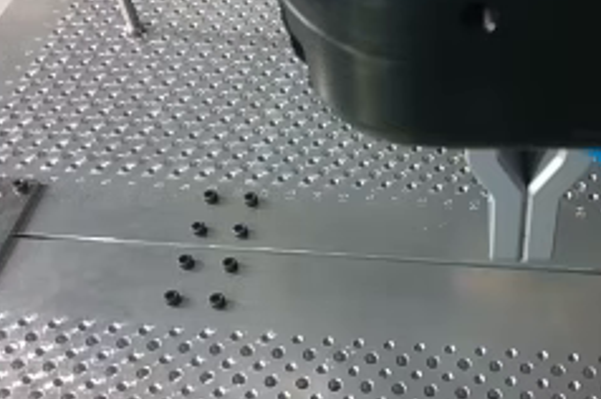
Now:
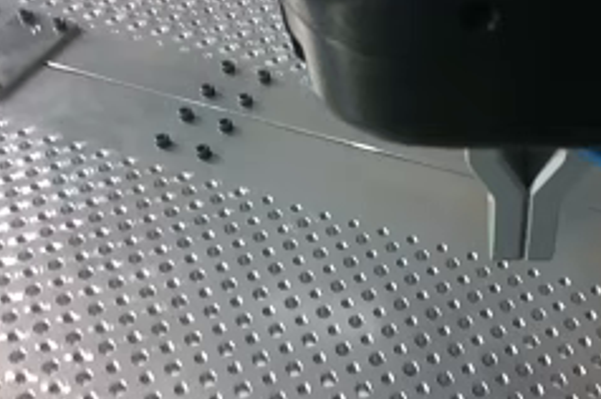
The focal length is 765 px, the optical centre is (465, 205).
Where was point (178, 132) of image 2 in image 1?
[184, 284]
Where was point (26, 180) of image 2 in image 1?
[47, 377]
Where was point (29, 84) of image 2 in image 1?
[10, 264]
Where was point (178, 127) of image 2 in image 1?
[182, 278]
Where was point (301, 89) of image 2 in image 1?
[292, 202]
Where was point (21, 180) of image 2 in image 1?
[42, 379]
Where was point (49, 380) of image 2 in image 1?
out of view
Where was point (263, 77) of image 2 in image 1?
[250, 200]
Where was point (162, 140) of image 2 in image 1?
[172, 297]
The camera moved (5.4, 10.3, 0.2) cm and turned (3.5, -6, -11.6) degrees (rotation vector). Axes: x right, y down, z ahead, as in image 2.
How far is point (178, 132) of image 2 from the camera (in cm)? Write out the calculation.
Match in image 1: (184, 284)
Lens distortion: small
With the camera's turn undone = (184, 284) rotated by (-3.5, 6, 11.6) degrees = (256, 279)
Shift in y = 279 - 132 = 147 px
Pixels from centre = 279 - 205 = 74 px
Depth = (focal length * move down - pixels from centre * move ahead) / shift = (765 * 10.3 - 74 * 0.2) / 147 = (7879.5 - 14.8) / 147 = 7864.7 / 147 = 53.5 cm
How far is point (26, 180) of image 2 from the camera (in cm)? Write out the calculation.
Match in image 1: (47, 377)
Lens distortion: small
With the camera's turn undone = (47, 377) rotated by (-3.5, 6, 11.6) degrees = (112, 339)
Shift in y = 339 - 180 = 159 px
Pixels from centre = 339 - 205 = 134 px
Depth = (focal length * move down - pixels from centre * move ahead) / shift = (765 * 10.3 - 134 * 0.2) / 159 = (7879.5 - 26.8) / 159 = 7852.7 / 159 = 49.4 cm
